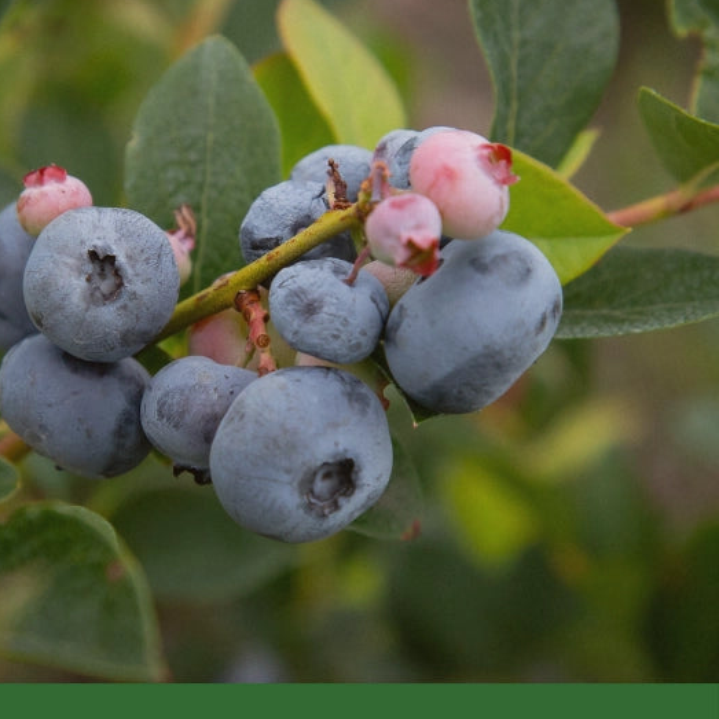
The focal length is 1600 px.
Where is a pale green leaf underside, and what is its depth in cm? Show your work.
Location: (558, 219)
Edge pixels: (513, 151), (595, 260)
Size in pixels = sqrt((595 - 513)^2 + (260 - 151)^2) = 136 px
Physical size ≈ 1.3 cm
Depth = focal length * physical size / size in pixels = 1600 * 1.3 / 136 = 15.3 cm
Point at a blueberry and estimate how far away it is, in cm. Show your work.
Location: (473, 323)
Edge pixels: (407, 393), (540, 252)
Size in pixels = sqrt((540 - 407)^2 + (393 - 252)^2) = 194 px
Physical size ≈ 1.6 cm
Depth = focal length * physical size / size in pixels = 1600 * 1.6 / 194 = 13.2 cm
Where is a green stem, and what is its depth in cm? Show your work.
Location: (260, 268)
Edge pixels: (156, 340), (367, 205)
Size in pixels = sqrt((367 - 156)^2 + (340 - 205)^2) = 250 px
Physical size ≈ 2.2 cm
Depth = focal length * physical size / size in pixels = 1600 * 2.2 / 250 = 14.1 cm
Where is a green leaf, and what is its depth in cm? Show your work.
Location: (205, 153)
Edge pixels: (197, 290), (211, 37)
Size in pixels = sqrt((211 - 197)^2 + (290 - 37)^2) = 253 px
Physical size ≈ 2.7 cm
Depth = focal length * physical size / size in pixels = 1600 * 2.7 / 253 = 17.1 cm
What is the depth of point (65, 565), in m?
0.151
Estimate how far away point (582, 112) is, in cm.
18.2
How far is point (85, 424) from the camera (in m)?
0.145
